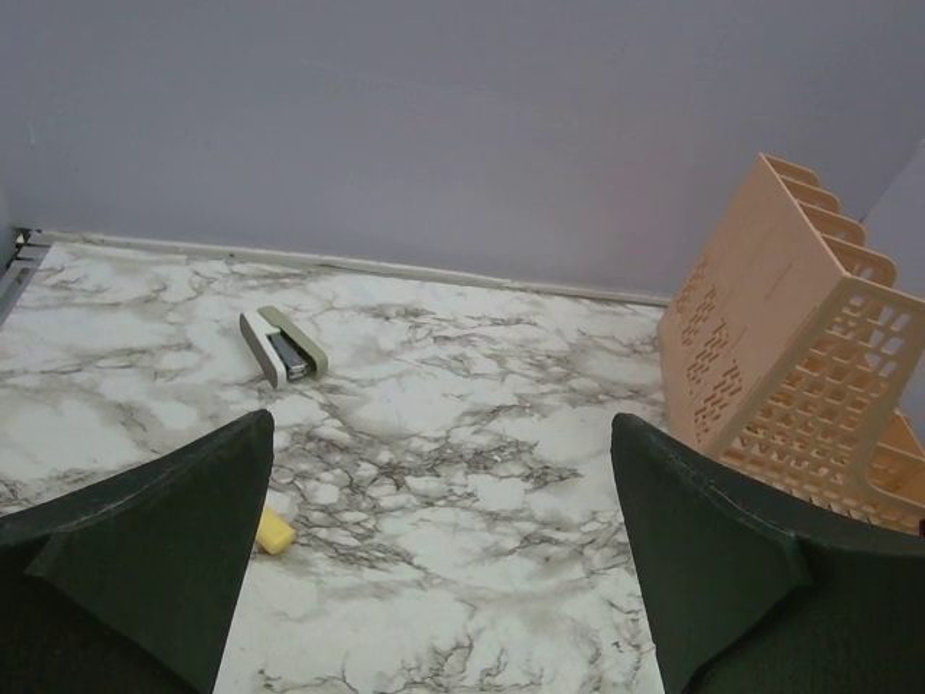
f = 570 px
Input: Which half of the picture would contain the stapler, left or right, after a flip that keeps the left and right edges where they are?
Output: left
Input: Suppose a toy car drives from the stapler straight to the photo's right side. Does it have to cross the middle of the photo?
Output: yes
